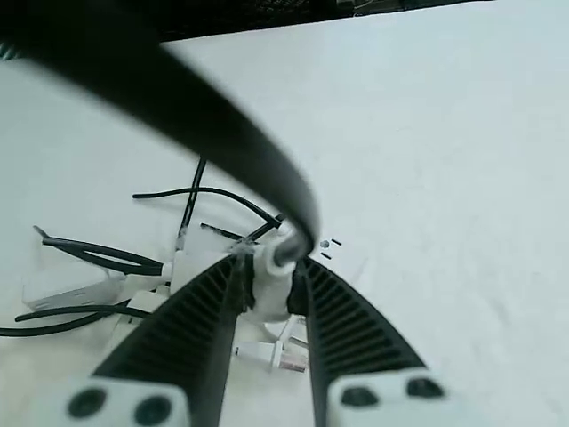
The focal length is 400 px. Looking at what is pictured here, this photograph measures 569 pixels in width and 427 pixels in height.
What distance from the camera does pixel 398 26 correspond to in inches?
15.24

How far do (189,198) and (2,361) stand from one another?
0.511ft

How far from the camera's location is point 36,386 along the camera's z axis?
0.24 metres

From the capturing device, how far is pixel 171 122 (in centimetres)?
5.5

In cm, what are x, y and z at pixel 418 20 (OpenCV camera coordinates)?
(12.0, -18.7, 38.8)

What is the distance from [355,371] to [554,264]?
209 millimetres

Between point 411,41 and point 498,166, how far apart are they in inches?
6.24

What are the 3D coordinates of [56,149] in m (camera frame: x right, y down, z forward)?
(-0.208, -0.056, 0.353)

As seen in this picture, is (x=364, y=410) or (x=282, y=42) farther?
(x=282, y=42)

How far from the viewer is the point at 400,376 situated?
0.08 metres

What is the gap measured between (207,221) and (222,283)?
0.589 ft

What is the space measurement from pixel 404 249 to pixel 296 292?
0.15 m

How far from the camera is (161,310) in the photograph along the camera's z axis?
0.330ft

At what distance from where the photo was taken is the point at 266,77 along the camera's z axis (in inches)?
14.61

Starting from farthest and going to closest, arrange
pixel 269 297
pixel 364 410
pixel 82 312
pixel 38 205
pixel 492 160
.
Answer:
pixel 38 205 > pixel 492 160 > pixel 82 312 > pixel 269 297 > pixel 364 410

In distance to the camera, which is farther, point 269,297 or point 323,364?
point 269,297

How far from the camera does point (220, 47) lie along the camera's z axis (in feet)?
1.33

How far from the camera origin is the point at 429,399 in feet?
0.24

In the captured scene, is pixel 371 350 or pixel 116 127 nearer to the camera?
pixel 371 350

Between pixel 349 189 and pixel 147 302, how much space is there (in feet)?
0.51

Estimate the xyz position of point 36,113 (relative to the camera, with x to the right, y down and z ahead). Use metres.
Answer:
(-0.247, -0.097, 0.387)

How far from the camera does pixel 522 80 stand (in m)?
0.33

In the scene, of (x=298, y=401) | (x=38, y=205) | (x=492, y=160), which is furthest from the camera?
(x=38, y=205)
